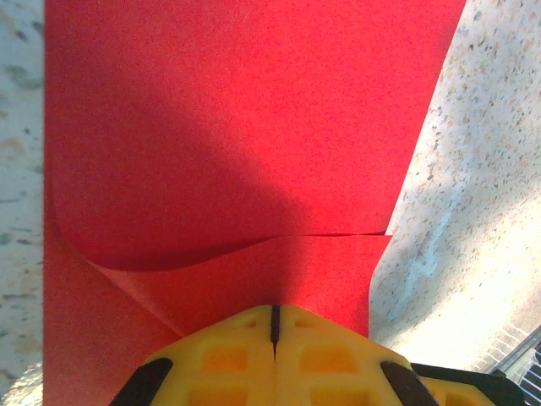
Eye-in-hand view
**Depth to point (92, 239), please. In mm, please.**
56 millimeters.

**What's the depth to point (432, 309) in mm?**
172 millimeters.

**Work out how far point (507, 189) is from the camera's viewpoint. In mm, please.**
169 millimeters.

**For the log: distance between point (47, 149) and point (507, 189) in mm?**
197 millimeters.

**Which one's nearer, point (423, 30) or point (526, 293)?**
Point (423, 30).

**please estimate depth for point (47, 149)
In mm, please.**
48 millimeters.

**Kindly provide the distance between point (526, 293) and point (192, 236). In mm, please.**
356 millimeters.

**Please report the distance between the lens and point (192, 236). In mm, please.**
68 millimeters.

